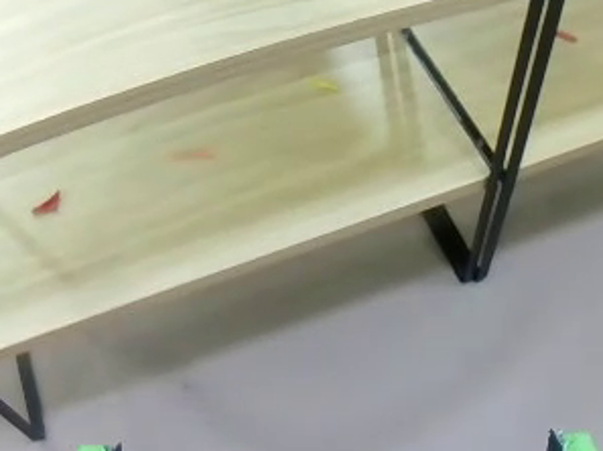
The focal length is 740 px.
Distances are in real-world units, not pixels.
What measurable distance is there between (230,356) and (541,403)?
267 millimetres

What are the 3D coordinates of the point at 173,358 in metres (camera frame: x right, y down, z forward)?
(-0.111, 0.114, 0.625)

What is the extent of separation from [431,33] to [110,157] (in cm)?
27.7

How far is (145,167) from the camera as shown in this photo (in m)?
0.536

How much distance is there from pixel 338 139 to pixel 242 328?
0.197m

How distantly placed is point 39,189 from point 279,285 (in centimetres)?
23.1

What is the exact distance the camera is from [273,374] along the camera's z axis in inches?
24.09

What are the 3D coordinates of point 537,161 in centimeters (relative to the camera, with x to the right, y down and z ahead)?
(17.0, -4.7, 51.5)

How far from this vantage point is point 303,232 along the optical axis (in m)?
0.496

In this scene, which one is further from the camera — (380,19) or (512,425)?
(512,425)

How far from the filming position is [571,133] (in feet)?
1.728

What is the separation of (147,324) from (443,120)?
311mm

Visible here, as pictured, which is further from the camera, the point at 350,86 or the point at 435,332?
the point at 435,332

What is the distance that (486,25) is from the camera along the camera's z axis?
593 millimetres

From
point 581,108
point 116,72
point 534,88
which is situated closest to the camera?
point 116,72

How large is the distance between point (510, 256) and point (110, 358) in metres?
0.371

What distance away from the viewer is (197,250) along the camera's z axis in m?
0.495

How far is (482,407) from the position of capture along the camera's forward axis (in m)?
0.586

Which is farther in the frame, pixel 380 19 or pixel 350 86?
pixel 350 86

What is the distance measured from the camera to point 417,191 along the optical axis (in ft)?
1.667

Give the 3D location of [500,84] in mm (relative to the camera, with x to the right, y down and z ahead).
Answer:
(155, -112, 558)

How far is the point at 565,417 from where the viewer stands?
574 millimetres

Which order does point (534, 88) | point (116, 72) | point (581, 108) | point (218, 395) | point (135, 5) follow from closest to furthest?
point (116, 72)
point (135, 5)
point (534, 88)
point (581, 108)
point (218, 395)
